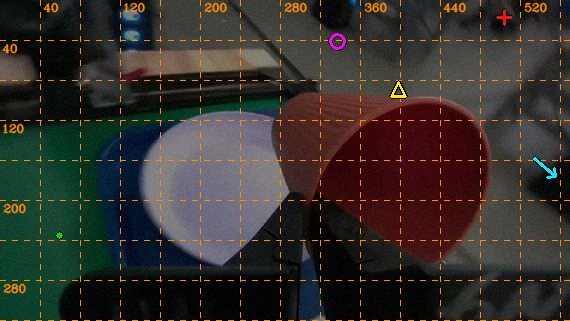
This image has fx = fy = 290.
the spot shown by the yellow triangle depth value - 2.4 m.
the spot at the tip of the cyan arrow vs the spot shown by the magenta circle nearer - The spot at the tip of the cyan arrow.
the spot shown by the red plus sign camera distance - 3.4 m.
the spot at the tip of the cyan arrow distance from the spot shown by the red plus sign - 2.5 m.
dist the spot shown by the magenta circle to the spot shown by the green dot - 2.8 m.
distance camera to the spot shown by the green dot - 0.3 m.
